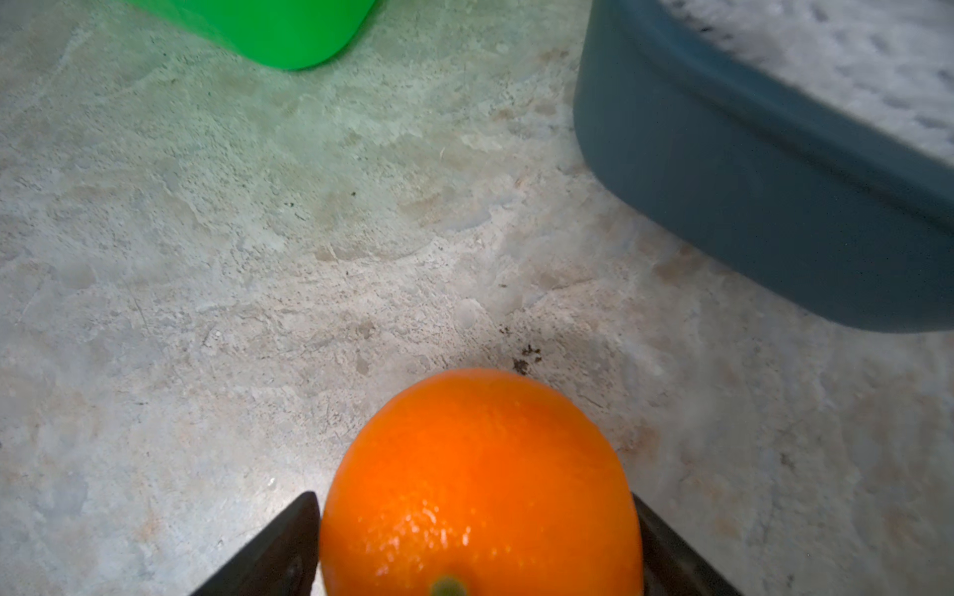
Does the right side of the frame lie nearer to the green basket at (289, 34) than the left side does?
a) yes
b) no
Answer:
b
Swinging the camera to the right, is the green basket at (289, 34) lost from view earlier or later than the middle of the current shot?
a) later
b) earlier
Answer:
b
